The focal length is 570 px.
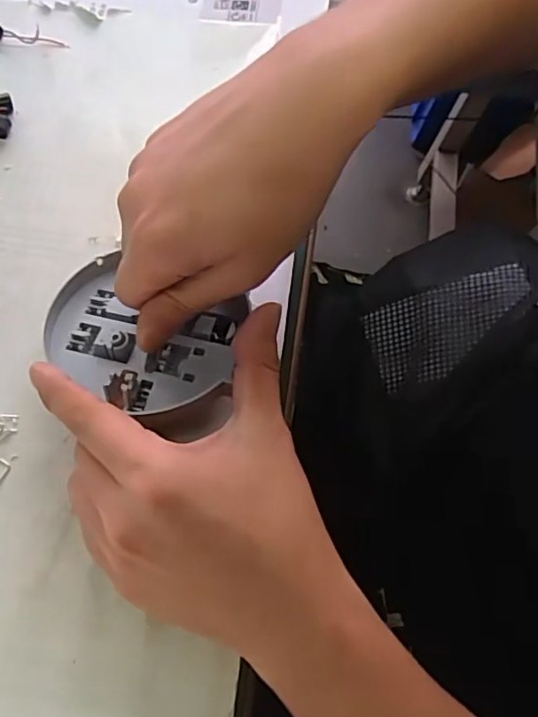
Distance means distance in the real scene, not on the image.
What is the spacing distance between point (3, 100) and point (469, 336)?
34.8cm

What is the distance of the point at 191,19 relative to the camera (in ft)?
1.296

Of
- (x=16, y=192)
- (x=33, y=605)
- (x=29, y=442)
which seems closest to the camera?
(x=33, y=605)

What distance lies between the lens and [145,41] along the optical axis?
1.256 ft

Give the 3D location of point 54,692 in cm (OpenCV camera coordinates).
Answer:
(-9.7, 15.0, 23.9)

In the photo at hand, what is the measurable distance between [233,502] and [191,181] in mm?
125

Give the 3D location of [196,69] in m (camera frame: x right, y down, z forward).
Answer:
(-0.053, -0.195, 0.381)

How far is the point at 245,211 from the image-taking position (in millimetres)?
221

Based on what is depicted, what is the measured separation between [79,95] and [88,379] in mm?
211

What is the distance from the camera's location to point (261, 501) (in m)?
0.225

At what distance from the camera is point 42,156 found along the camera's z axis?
0.341 m

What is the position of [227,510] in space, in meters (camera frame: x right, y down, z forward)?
(-0.018, 0.058, 0.215)

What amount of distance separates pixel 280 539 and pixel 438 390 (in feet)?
0.742

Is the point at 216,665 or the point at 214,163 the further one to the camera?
the point at 216,665

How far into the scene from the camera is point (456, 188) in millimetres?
1151

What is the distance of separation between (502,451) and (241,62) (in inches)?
12.07

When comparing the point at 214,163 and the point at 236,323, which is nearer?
the point at 214,163

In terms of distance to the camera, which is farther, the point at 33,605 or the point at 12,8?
the point at 12,8

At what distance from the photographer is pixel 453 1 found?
0.797ft

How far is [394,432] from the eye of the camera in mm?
415

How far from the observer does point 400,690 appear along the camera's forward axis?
0.234 metres

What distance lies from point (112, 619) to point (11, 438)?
4.04 inches

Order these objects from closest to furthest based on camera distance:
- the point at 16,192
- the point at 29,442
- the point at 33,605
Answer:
the point at 33,605 < the point at 29,442 < the point at 16,192
